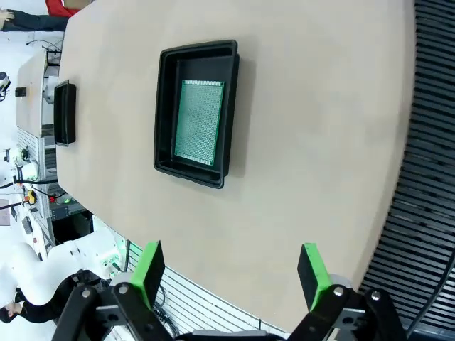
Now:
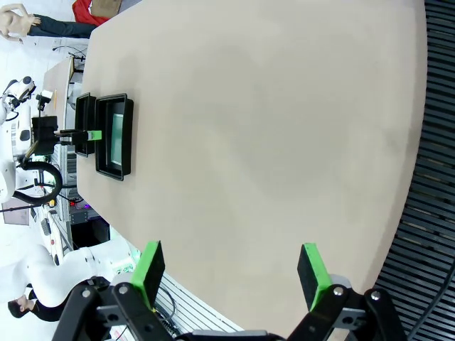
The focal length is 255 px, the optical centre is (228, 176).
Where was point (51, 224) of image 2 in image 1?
[32, 222]
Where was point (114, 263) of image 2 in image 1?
[100, 255]
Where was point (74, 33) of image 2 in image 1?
[47, 26]
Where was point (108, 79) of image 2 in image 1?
[87, 67]
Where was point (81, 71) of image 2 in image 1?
[55, 65]
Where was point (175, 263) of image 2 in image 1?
[166, 248]
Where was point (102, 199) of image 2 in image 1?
[84, 190]
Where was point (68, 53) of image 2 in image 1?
[42, 47]
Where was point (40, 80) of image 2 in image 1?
[15, 75]
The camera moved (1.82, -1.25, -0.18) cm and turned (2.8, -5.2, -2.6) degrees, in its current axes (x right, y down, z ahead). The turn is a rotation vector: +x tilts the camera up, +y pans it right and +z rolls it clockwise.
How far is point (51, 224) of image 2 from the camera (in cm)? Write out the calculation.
In image 1: (32, 222)
Lens distortion: too large to triangulate
Depth by eye: about 175.5 cm
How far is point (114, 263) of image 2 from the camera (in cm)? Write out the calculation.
In image 1: (100, 255)
Lens distortion: too large to triangulate
Depth by eye: about 80.3 cm
